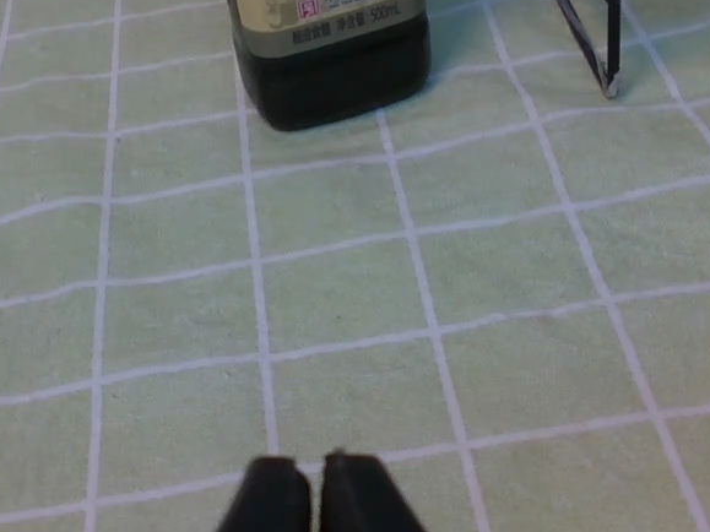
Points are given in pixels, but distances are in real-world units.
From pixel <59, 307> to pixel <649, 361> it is 17.4 cm.
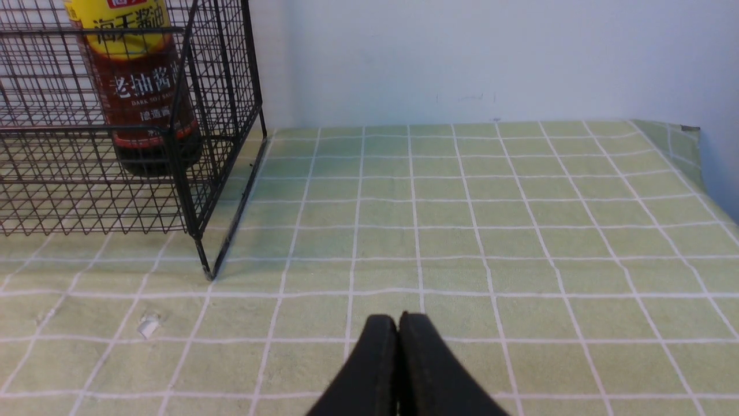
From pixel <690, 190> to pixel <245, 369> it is 39.0 cm.
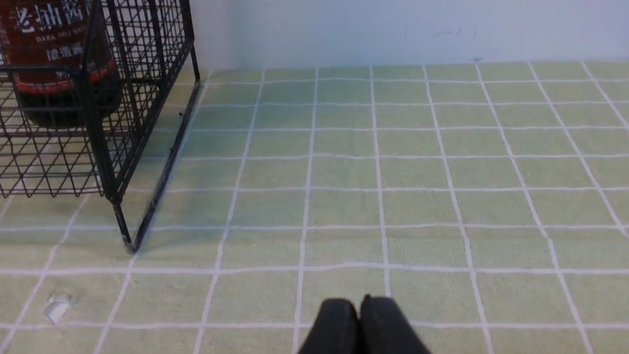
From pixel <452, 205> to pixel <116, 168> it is 21.4 cm.
